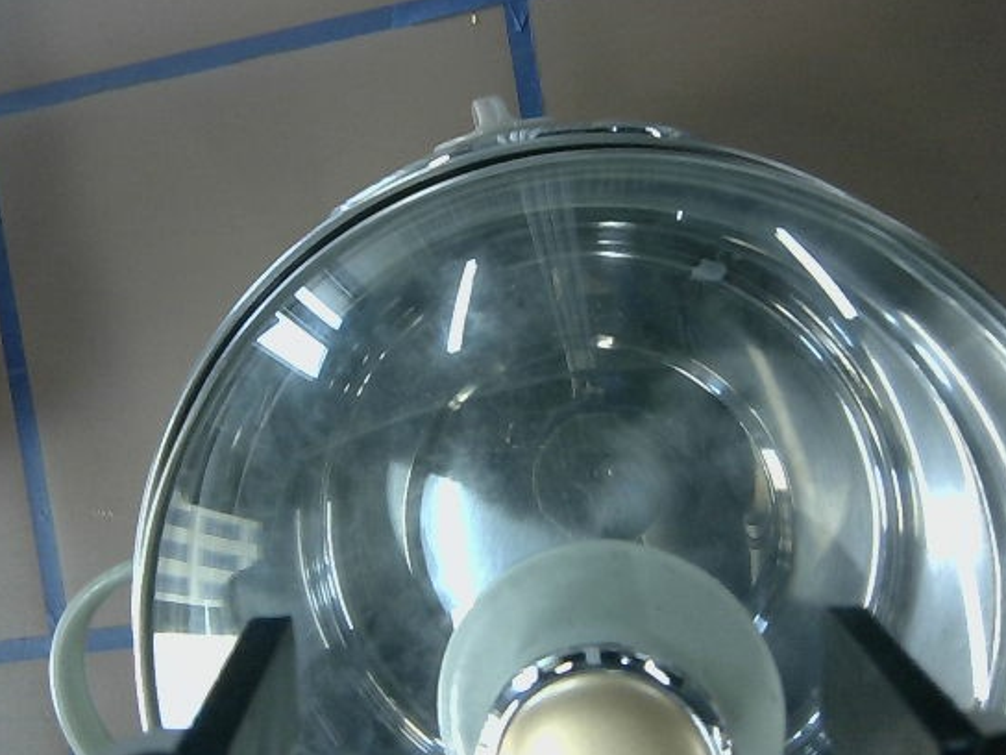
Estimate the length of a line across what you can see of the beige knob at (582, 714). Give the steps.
Actual size: about 2.9 cm
Endpoints: (515, 714), (690, 714)
Size in the image = 690 - 515 = 175 px
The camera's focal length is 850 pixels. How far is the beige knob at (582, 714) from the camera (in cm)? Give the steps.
Depth = focal length * actual size / size in the image = 850 * 2.9 / 175 = 14.1 cm
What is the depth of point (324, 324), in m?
0.232
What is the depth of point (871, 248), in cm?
20.4
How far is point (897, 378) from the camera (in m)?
0.225
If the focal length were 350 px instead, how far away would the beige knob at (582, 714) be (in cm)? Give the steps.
Depth = focal length * actual size / size in the image = 350 * 2.9 / 175 = 5.8 cm
